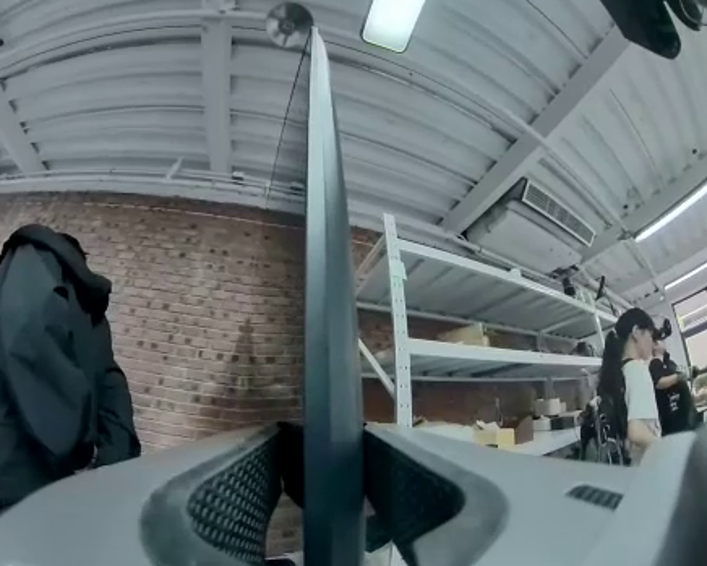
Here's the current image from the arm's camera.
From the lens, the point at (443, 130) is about 1552 millimetres away.
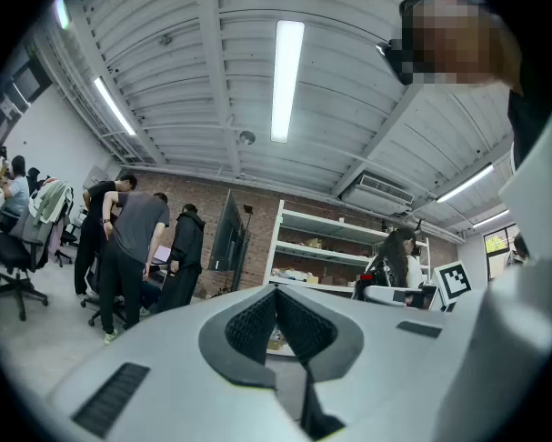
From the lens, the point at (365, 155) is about 1643 millimetres away.
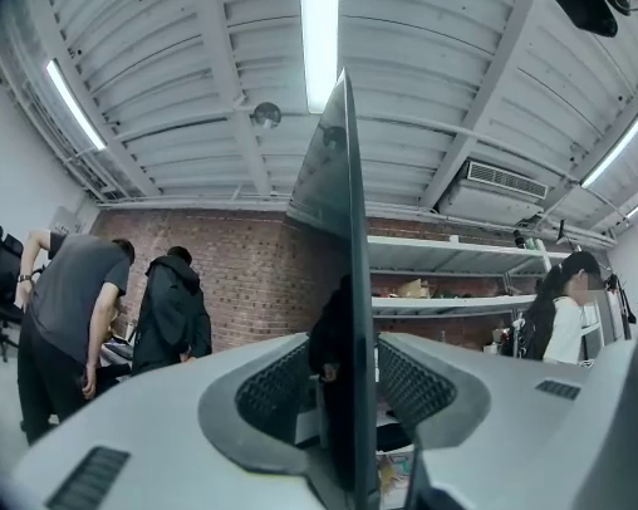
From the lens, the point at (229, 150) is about 1865 millimetres away.
